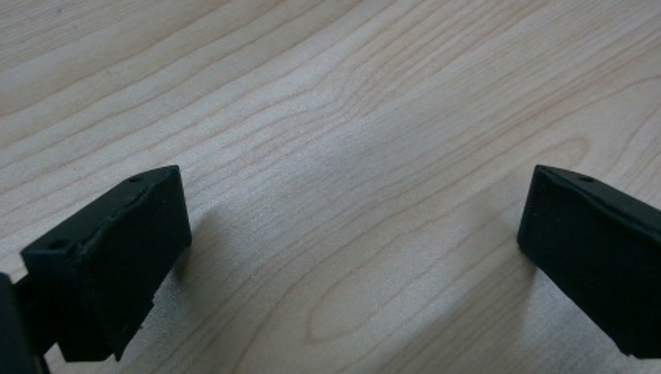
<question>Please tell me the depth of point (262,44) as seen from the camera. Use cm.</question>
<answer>12.2 cm</answer>
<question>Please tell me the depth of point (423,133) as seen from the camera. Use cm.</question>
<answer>10.8 cm</answer>
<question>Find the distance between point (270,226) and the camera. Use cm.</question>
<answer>9.6 cm</answer>
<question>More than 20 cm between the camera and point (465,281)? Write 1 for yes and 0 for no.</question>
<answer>0</answer>
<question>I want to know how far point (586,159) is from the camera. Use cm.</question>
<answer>10.5 cm</answer>
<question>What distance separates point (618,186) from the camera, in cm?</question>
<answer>10.2 cm</answer>
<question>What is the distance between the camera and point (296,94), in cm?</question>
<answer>11.4 cm</answer>
